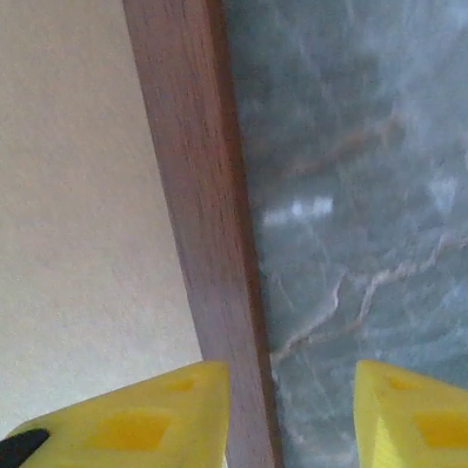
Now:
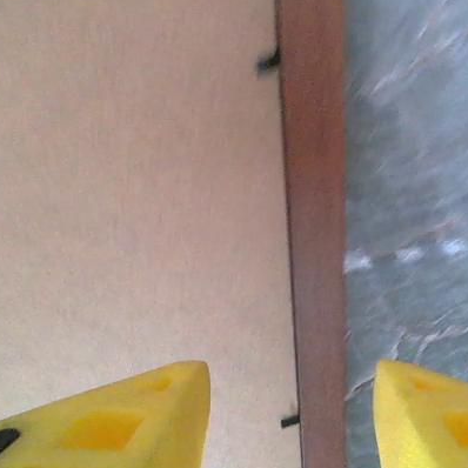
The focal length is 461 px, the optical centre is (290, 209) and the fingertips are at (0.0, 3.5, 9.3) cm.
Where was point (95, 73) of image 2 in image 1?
out of view
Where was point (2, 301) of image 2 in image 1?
out of view
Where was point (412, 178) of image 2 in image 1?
[341, 56]
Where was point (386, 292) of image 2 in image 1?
[317, 222]
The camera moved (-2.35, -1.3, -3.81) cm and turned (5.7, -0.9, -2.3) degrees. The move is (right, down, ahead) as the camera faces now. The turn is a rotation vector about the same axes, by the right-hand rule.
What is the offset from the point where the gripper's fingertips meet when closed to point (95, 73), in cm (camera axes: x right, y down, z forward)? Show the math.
Same point in image 1: out of view, so can't triangulate
Estimated depth ≈ 12.9 cm
Right of the camera = (x - centre x) · depth / focal length = (95 - 290) · 12.9 / 461 = -5.5 cm
Down from the camera = (y - centre y) · depth / focal length = (73 - 209) · 12.9 / 461 = -3.8 cm
Offset = (right, down, depth) - fingertips = (-5.5, -3.8, 12.9) - (0.0, 3.5, 9.3) = (-5.5, -7.3, 3.6) cm
If I closed now, would that point be between the fingertips? no
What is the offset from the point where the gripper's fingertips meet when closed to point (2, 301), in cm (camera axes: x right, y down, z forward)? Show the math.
Same point in image 1: out of view, so can't triangulate
Estimated depth ≈ 15.7 cm
Right of the camera = (x - centre x) · depth / focal length = (2 - 290) · 15.7 / 461 = -9.8 cm
Down from the camera = (y - centre y) · depth / focal length = (301 - 209) · 15.7 / 461 = 3.1 cm
Offset = (right, down, depth) - fingertips = (-9.8, 3.1, 15.7) - (0.0, 3.5, 9.3) = (-9.8, -0.4, 6.4) cm
If I closed now, would that point be between the fingertips? no
